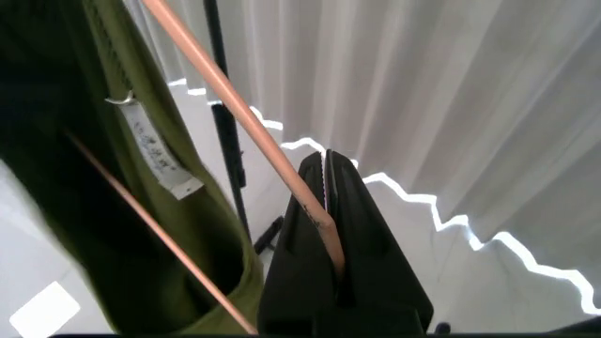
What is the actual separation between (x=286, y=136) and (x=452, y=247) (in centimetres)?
91.3

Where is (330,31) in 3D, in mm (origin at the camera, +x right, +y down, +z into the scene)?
(110, -496, 1087)

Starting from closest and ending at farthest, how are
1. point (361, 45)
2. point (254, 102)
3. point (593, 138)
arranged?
1. point (593, 138)
2. point (361, 45)
3. point (254, 102)

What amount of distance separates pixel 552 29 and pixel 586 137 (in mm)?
318

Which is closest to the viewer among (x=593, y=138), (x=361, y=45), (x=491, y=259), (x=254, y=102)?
(x=593, y=138)

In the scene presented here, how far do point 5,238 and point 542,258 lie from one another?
212.4 cm

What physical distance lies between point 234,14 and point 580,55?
119.5cm

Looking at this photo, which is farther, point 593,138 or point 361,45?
point 361,45

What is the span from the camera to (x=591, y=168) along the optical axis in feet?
2.814

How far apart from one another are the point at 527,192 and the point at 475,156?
20.1cm

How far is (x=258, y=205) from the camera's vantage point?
1355 millimetres

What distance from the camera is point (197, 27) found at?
1.436 metres

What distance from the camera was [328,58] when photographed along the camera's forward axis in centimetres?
117.1

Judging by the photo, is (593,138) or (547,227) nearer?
(593,138)

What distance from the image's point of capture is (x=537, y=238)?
1123 millimetres

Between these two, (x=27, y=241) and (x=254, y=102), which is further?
(x=254, y=102)

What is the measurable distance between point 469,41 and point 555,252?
862mm

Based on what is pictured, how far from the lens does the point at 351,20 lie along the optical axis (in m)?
1.006

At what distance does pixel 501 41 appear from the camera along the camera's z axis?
0.794 metres

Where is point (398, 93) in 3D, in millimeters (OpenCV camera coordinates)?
(355, -271, 1083)

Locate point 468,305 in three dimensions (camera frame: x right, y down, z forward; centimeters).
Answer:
(62.4, 50.6, 110.5)

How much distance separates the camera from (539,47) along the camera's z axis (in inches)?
29.65

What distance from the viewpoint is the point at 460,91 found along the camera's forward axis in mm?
943
